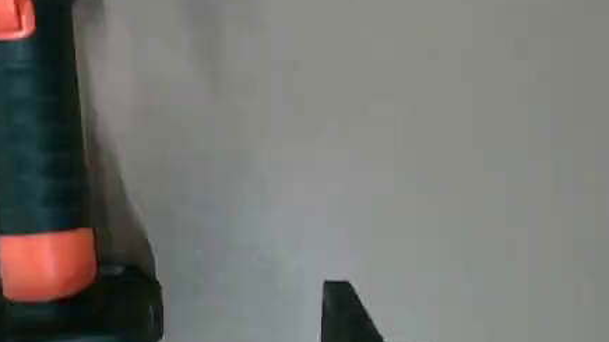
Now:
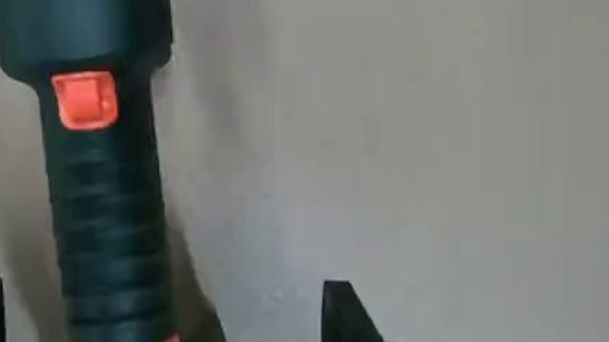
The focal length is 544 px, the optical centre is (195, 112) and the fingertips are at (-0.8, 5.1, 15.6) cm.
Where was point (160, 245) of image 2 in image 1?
[74, 146]
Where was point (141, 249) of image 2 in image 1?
[55, 146]
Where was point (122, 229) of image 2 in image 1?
[37, 127]
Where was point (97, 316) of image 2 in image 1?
[14, 201]
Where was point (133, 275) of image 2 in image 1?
[47, 168]
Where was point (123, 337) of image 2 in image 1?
[37, 220]
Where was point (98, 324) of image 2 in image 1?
[15, 208]
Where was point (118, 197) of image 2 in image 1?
[36, 99]
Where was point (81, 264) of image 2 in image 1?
[1, 154]
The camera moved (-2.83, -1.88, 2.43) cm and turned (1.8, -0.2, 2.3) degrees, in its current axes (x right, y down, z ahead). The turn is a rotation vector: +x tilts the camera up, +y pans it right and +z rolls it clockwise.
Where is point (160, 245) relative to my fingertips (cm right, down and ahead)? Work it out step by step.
Same point in image 1: (74, 146)
Lens distortion: small
Corrected for the turn = (74, 146) rotated by (-1.8, 0.2, -2.3) degrees = (77, 168)
Disparity in x = 77 − 160 = -83 px
Pixels from centre = 77 − 195 = -118 px
Depth = (focal length × move right − pixels from centre × move ahead) / disparity = (544 × (-2.83) − (-118) × 2.43) / (-83) = (-1539.52 − (-286.74)) / (-83) = -1252.78 / (-83) = 15.1 cm
Right of the camera = (x − centre x) × depth / focal length = (160 − 195) × 15.1 / 544 = -1.0 cm
Down from the camera = (y − centre y) × depth / focal length = (245 − 112) × 15.1 / 544 = 3.7 cm
Offset = (right, down, depth) − fingertips = (-1.0, 3.7, 15.1) − (-0.8, 5.1, 15.6) = (-0.2, -1.4, -0.5) cm
Would the fingertips close on that exact spot? maybe
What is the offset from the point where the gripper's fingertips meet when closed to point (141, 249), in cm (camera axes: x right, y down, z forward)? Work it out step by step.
Same point in image 1: (55, 146)
Lens distortion: small
Corrected for the turn = (55, 146) rotated by (-1.8, 0.2, -2.3) degrees = (58, 169)
Disparity in x = 58 − 141 = -83 px
Pixels from centre = 58 − 195 = -137 px
Depth = (focal length × move right − pixels from centre × move ahead) / disparity = (544 × (-2.83) − (-137) × 2.43) / (-83) = (-1539.52 − (-332.91)) / (-83) = -1206.61 / (-83) = 14.5 cm
Right of the camera = (x − centre x) × depth / focal length = (141 − 195) × 14.5 / 544 = -1.4 cm
Down from the camera = (y − centre y) × depth / focal length = (249 − 112) × 14.5 / 544 = 3.7 cm
Offset = (right, down, depth) − fingertips = (-1.4, 3.7, 14.5) − (-0.8, 5.1, 15.6) = (-0.6, -1.4, -1.1) cm
Would the fingertips close on that exact spot? maybe
